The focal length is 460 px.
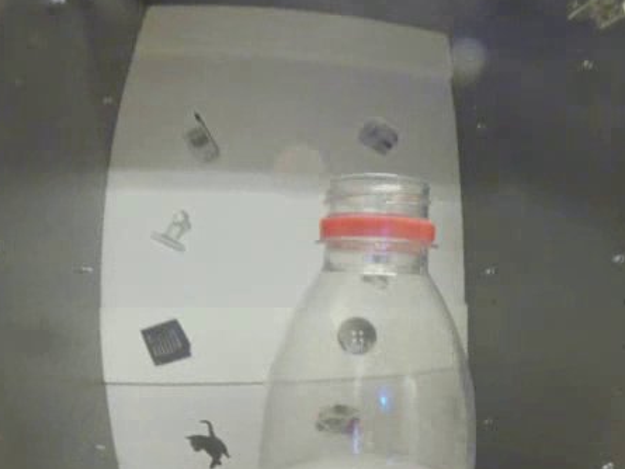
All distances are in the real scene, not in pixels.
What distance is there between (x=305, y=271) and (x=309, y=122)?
0.592 feet

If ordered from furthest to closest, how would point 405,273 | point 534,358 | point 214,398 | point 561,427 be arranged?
point 214,398
point 534,358
point 561,427
point 405,273

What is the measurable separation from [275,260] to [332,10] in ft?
1.117

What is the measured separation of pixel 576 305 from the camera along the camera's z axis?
0.286m

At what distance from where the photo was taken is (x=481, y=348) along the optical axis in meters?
0.409

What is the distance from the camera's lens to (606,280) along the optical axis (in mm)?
257

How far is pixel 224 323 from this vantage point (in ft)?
1.327

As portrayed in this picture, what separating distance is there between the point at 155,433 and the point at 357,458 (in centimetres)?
36.1

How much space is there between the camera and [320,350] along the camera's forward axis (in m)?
0.098

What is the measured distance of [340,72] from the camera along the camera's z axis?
48.9 centimetres

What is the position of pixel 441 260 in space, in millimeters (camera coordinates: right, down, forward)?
(135, 30, 456)

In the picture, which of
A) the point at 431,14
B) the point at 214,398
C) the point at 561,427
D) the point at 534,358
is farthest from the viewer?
the point at 431,14

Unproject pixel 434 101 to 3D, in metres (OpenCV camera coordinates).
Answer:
(0.141, -0.183, 0.501)

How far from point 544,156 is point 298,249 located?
24.6 cm

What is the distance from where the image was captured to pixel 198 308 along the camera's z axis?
403 millimetres

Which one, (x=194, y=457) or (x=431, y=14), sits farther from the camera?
(x=431, y=14)

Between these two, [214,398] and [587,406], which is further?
[214,398]

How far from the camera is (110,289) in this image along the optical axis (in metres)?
0.389

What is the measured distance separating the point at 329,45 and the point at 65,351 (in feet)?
1.479

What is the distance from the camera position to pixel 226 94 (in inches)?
18.03

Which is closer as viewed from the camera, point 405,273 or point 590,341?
point 405,273

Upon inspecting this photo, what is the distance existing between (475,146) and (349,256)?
39.4 centimetres

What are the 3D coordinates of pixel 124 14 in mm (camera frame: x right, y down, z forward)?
(-194, -256, 377)
